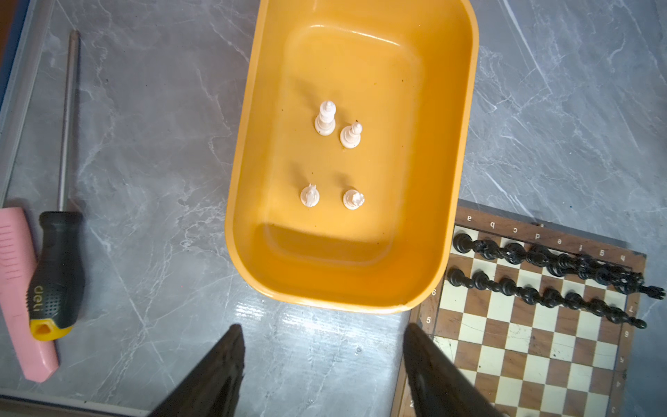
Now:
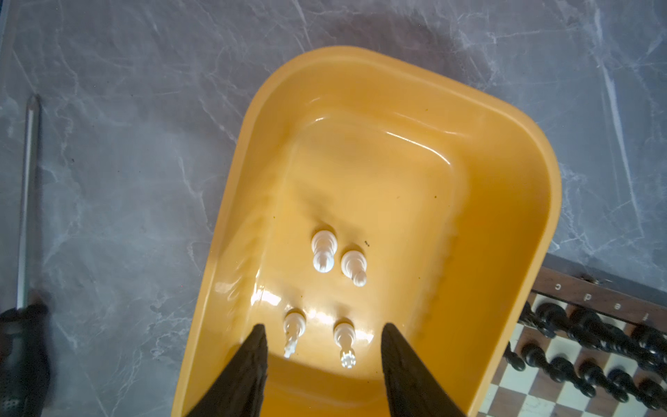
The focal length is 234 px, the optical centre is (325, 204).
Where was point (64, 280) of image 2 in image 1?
[98, 187]
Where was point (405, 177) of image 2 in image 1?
[374, 66]
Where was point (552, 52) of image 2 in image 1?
out of view
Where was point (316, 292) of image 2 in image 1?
[320, 166]
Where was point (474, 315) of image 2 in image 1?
[440, 132]
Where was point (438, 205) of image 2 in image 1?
[402, 83]
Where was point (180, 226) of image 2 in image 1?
[200, 125]
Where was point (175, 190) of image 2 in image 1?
[195, 96]
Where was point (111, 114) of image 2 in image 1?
[139, 41]
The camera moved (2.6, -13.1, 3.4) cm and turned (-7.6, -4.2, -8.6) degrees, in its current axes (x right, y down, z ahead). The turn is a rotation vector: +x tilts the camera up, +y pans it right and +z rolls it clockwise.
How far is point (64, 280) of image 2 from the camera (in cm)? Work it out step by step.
Same point in image 1: (98, 187)
Lens distortion: small
With the camera's turn undone = (98, 187) rotated by (7.6, 4.2, 8.6) degrees = (131, 126)
Parallax in y = 126 - 280 = -154 px
Pixels from centre = 126 - 204 = -78 px
Depth = (focal length * move down - pixels from centre * move ahead) / parallax = (234 * (-13.1) - (-78) * 3.4) / (-154) = (-3065.4 - (-265.2)) / (-154) = -2800.2 / (-154) = 18.2 cm
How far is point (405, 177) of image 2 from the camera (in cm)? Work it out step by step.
Same point in image 1: (374, 66)
Lens distortion: small, but non-square pixels can throw off triangulation
Depth by eye ~ 17.9 cm
